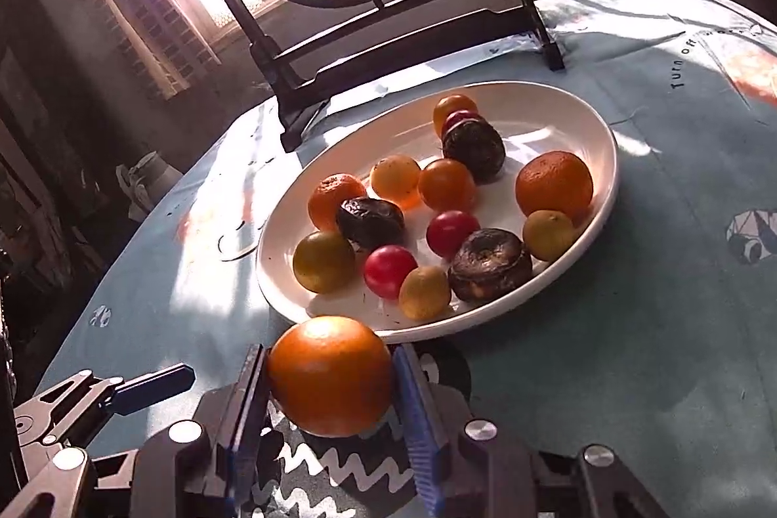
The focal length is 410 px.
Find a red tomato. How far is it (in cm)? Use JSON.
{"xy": [389, 264], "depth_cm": 21.8}
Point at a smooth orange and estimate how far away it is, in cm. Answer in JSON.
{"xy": [331, 365], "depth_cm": 11.1}
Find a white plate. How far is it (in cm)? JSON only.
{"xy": [535, 119], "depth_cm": 27.5}
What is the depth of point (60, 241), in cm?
169.9
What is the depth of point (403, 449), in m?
0.172
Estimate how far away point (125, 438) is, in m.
0.270
